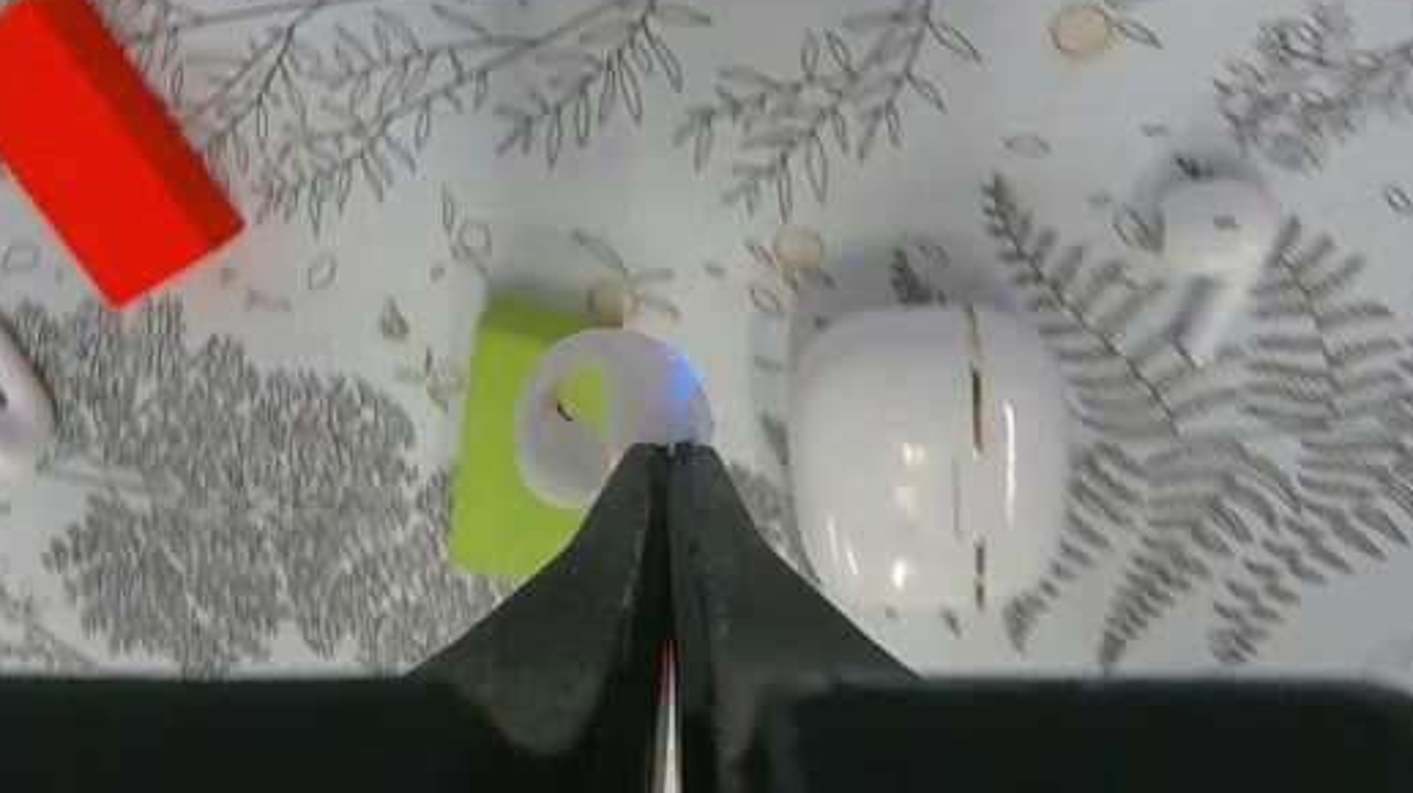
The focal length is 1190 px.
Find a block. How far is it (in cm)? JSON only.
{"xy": [42, 80], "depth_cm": 19.2}
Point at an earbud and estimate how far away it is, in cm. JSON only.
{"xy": [1217, 214], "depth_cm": 17.9}
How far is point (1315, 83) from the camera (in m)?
0.179
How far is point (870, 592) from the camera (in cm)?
20.0
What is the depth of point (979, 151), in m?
0.189
